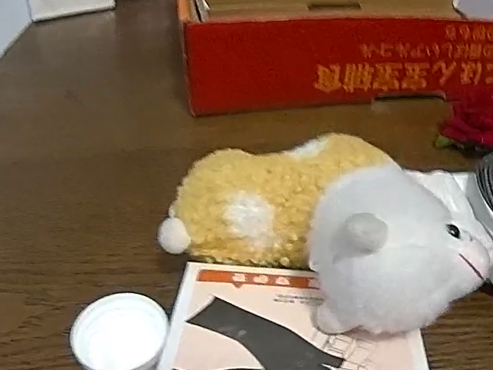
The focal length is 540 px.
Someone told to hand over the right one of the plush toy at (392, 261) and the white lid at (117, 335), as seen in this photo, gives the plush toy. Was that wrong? No
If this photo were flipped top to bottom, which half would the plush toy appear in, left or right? Right
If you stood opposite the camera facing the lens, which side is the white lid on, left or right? Right
